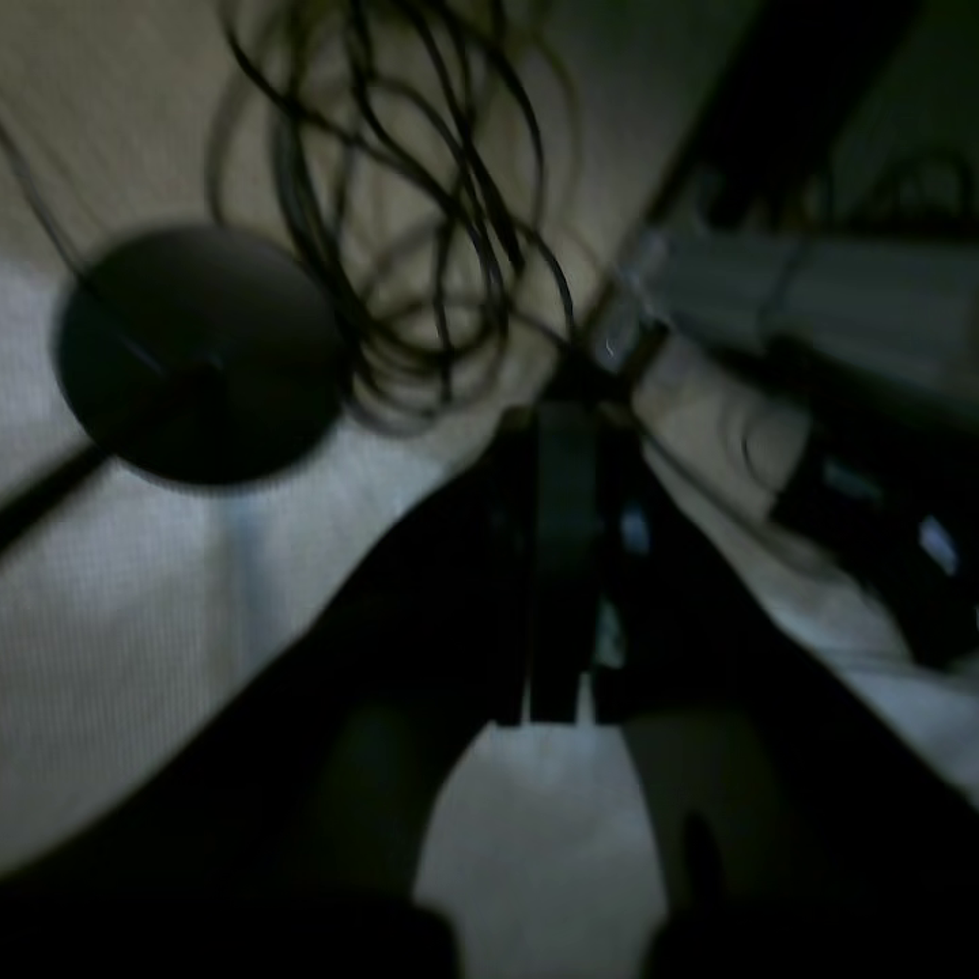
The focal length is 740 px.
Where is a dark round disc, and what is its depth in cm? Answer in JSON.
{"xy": [204, 359], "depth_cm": 68.0}
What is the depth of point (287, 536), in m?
0.776
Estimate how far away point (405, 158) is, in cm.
69.1
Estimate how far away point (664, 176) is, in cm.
74.3
